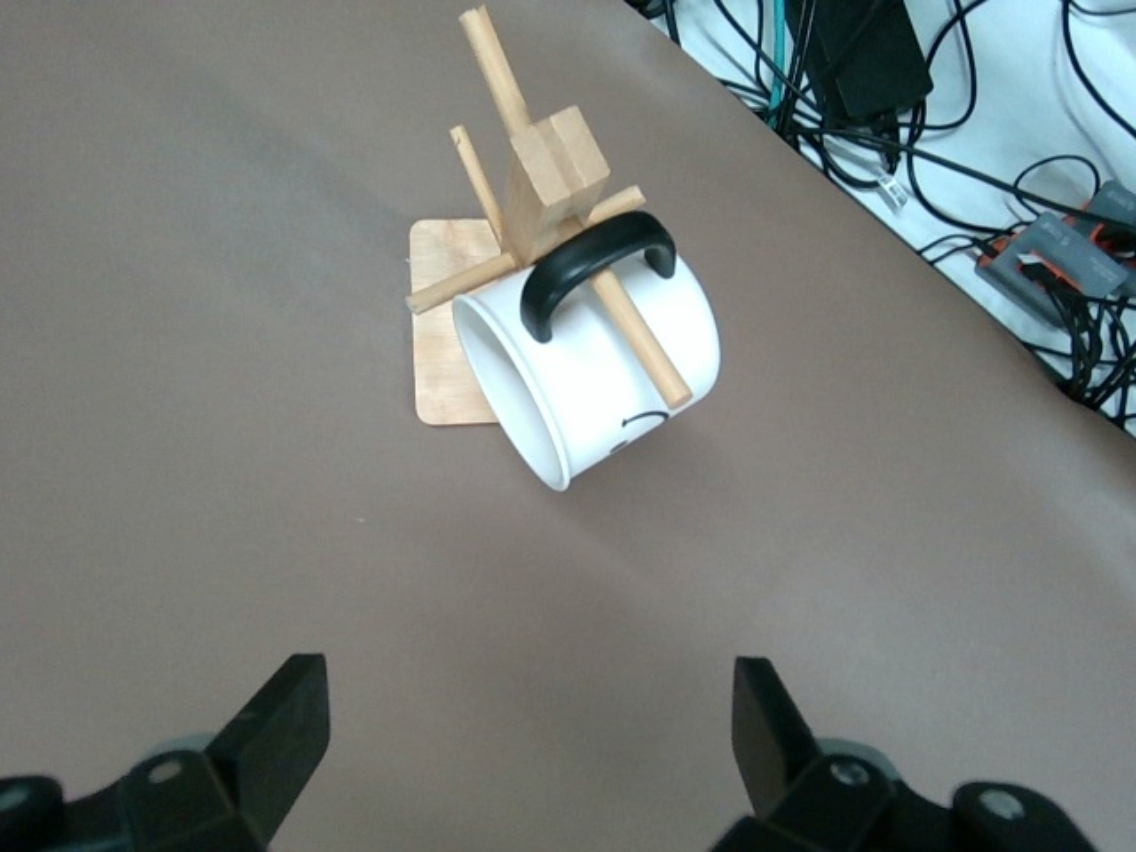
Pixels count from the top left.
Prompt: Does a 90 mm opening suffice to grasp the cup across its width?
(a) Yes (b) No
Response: (b) No

